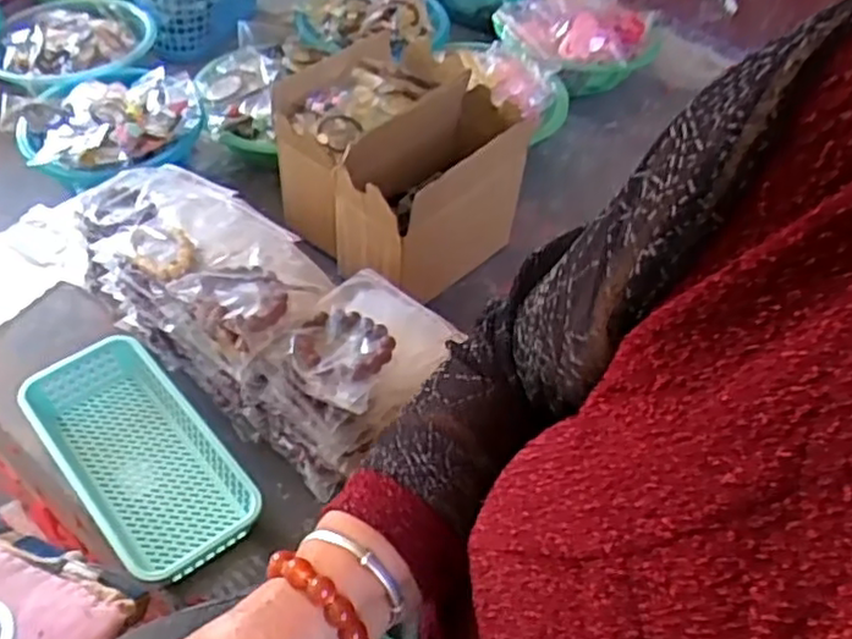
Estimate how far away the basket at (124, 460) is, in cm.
72.8
